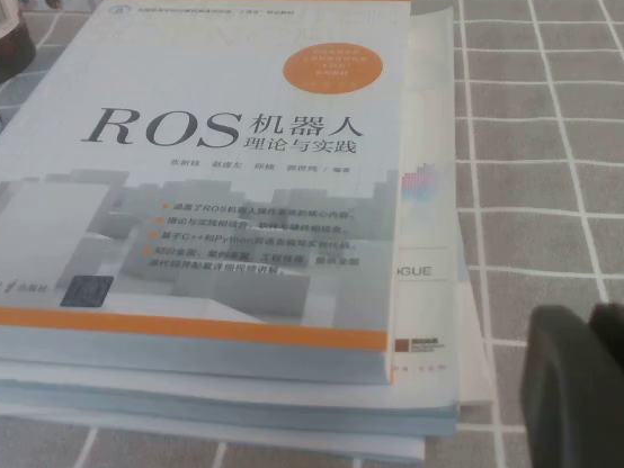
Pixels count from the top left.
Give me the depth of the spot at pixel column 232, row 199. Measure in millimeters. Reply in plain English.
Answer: The spot at pixel column 232, row 199 is at a depth of 280 millimeters.
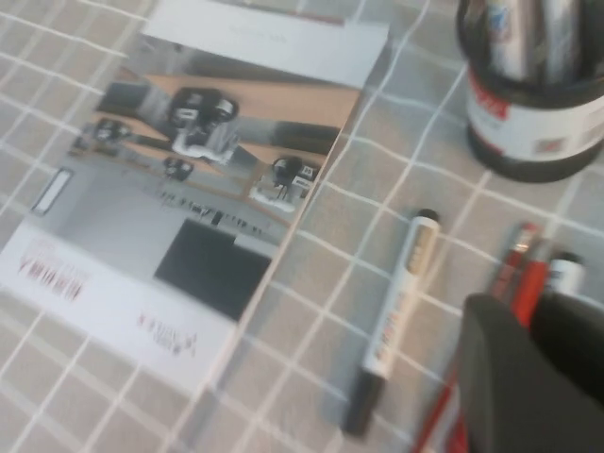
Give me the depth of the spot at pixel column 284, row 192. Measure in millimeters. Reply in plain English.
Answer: The spot at pixel column 284, row 192 is at a depth of 398 millimeters.
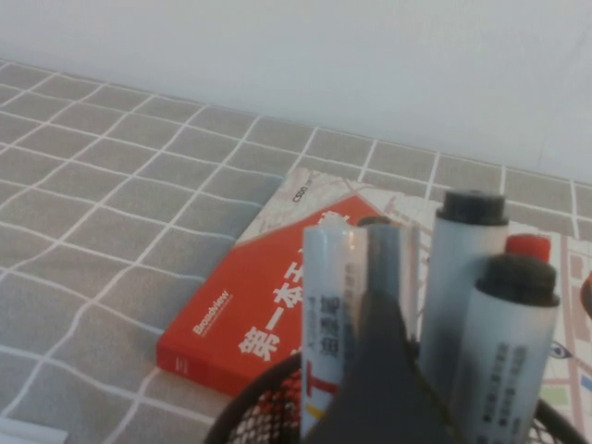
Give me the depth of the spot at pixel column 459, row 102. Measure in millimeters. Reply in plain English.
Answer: The spot at pixel column 459, row 102 is at a depth of 419 millimeters.
